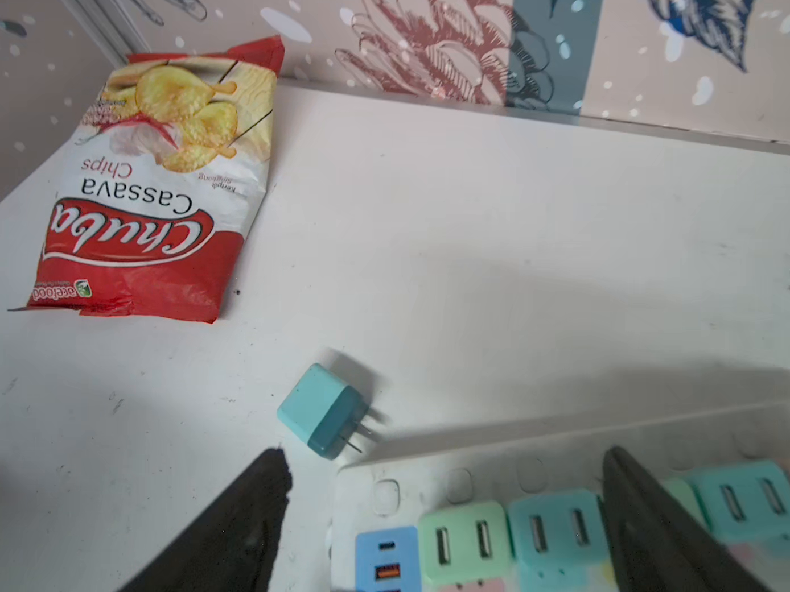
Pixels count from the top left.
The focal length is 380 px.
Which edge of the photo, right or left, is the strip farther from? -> Left
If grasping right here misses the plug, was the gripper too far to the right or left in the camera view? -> Right
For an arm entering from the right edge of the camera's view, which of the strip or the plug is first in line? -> The strip
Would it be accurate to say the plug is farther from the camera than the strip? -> Yes
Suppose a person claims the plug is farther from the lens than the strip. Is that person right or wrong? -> Right
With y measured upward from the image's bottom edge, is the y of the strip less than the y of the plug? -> Yes
